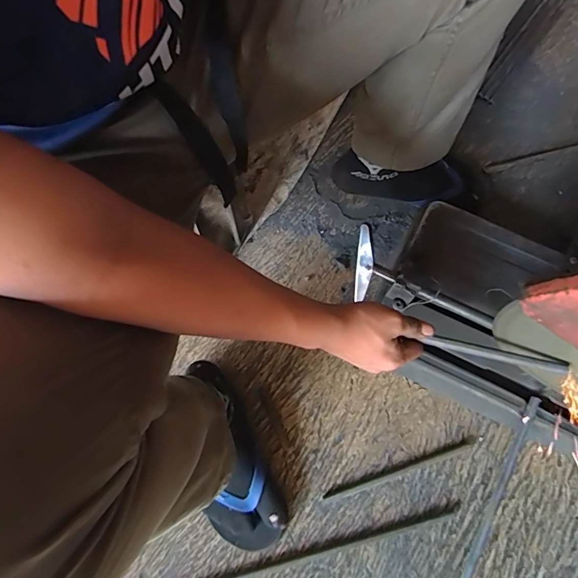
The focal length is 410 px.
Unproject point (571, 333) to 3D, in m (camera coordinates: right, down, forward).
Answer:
(0.210, 0.033, 0.304)

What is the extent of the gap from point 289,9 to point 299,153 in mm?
376

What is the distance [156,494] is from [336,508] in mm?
395

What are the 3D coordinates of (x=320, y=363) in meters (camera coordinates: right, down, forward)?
(0.048, 0.115, 0.632)

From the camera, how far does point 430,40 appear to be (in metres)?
0.39

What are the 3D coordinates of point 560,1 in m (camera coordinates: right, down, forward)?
(0.527, -0.557, 0.795)

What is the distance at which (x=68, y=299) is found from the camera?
0.757 feet

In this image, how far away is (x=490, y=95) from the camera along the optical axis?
2.438 feet

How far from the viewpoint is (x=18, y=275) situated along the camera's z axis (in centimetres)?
20.9

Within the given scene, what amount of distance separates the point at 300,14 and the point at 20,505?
1.293ft

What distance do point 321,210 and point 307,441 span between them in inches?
14.75

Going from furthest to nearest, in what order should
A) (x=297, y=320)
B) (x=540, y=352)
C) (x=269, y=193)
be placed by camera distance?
(x=269, y=193), (x=540, y=352), (x=297, y=320)

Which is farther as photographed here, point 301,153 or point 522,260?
point 301,153

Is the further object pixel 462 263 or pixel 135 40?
pixel 462 263

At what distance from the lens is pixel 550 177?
2.287 ft

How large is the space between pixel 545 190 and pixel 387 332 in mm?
493

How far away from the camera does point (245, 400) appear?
2.041 ft

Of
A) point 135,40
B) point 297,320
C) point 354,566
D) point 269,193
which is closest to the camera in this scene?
point 135,40

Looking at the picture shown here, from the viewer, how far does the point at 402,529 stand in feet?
1.84

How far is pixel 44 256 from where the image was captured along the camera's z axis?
0.21m

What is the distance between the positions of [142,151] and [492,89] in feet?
2.19

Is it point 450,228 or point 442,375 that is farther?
point 450,228

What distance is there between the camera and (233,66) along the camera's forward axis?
0.36m
